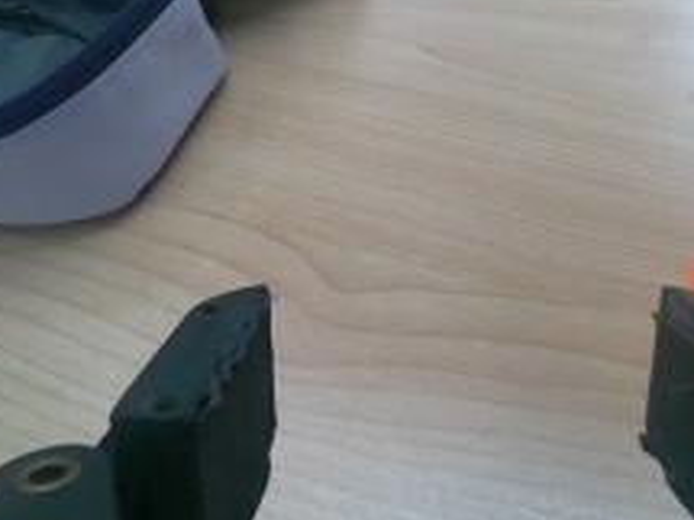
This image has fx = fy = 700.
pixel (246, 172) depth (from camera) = 22 centimeters
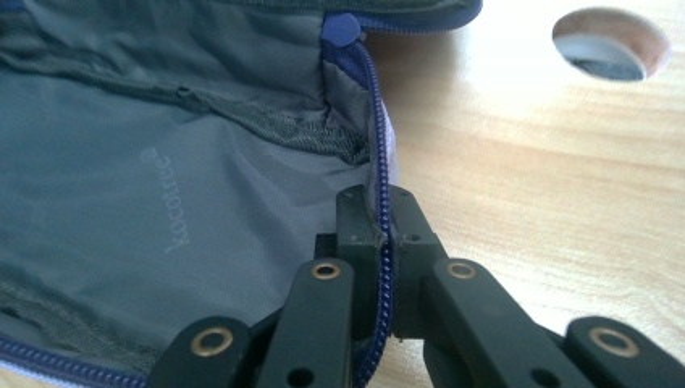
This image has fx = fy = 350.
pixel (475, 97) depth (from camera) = 15 centimeters
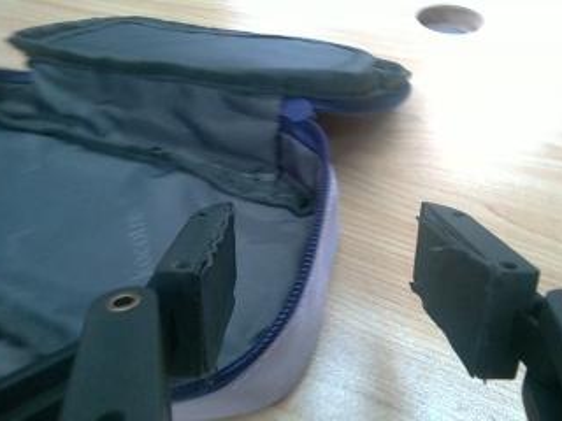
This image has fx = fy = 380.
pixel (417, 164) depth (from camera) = 19 centimeters
